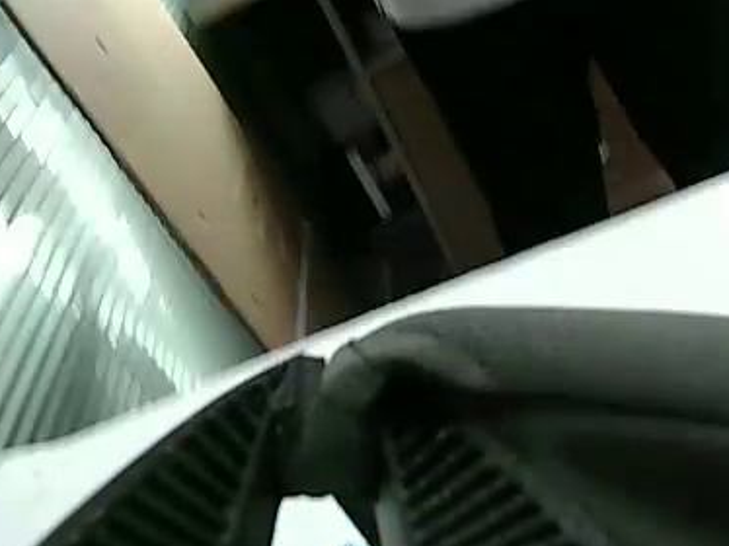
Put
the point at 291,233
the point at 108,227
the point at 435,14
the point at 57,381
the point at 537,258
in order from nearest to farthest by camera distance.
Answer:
the point at 537,258
the point at 435,14
the point at 57,381
the point at 108,227
the point at 291,233

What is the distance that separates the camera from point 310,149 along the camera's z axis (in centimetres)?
230.9

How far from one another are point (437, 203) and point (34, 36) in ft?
2.60

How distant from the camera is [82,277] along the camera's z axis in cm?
124.3

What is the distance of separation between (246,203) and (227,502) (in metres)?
1.78

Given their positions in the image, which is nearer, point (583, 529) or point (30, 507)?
point (583, 529)

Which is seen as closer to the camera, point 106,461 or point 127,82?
point 106,461

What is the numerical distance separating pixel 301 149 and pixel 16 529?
1.72m

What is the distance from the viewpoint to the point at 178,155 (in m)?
1.64

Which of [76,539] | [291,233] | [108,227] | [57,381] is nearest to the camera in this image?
[76,539]

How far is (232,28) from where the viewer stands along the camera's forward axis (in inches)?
83.15

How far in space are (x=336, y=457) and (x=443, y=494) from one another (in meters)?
0.03

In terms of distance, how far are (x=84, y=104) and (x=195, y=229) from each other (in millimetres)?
302

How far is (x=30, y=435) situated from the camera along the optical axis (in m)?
1.02

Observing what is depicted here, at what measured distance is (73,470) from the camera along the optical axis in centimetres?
68.8

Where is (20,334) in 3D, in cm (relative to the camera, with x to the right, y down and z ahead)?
(-41.5, 7.4, 107.3)

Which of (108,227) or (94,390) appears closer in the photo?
(94,390)

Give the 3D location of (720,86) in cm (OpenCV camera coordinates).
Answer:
(40.4, -21.2, 99.3)

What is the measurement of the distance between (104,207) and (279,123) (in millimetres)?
948

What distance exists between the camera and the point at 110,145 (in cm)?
141.8

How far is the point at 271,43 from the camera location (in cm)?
214.5

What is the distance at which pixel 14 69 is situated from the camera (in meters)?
1.28

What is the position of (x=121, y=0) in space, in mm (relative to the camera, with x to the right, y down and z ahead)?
(-460, -515, 1664)
